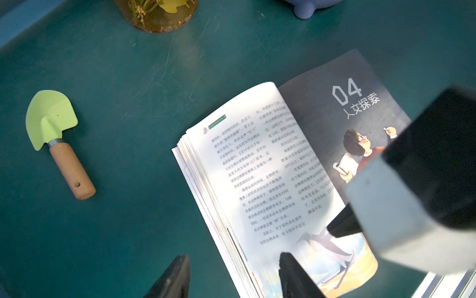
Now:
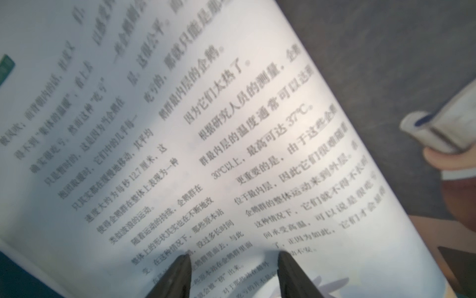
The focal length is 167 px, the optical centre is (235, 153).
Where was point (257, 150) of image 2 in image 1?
[287, 158]
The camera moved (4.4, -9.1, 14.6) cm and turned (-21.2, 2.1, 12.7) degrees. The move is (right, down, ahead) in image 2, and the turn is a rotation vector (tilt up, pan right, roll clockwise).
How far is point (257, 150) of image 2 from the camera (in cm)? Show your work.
Match in image 1: (287, 158)
Lens distortion: small
Without the rotation = (287, 158) rotated by (21.2, -2.1, -12.7) degrees = (277, 83)
Parallax in y = 83 - 150 = -67 px
Pixels from centre = 83 - 153 = -70 px
Depth = (focal length * move down - pixels from centre * move ahead) / parallax = (167 * (-9.1) - (-70) * 14.6) / (-67) = (-1519.7 - (-1022)) / (-67) = -497.7 / (-67) = 7.4 cm
